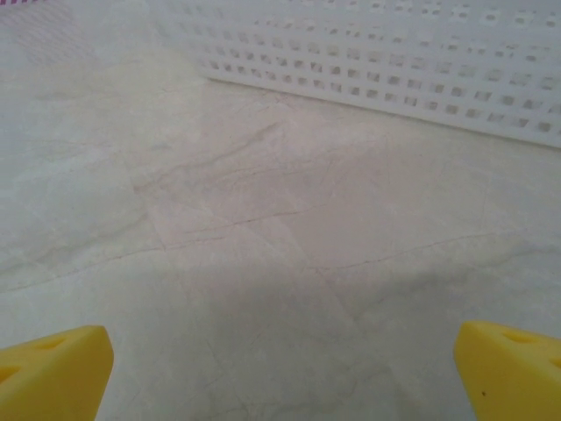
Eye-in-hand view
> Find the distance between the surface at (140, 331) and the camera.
roughly 0.149 metres
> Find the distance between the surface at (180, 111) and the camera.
roughly 0.235 metres
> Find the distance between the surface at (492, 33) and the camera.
roughly 0.145 metres
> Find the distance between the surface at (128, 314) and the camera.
roughly 0.154 metres
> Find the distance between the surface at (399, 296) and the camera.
roughly 0.146 metres
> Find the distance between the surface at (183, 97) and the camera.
roughly 0.244 metres
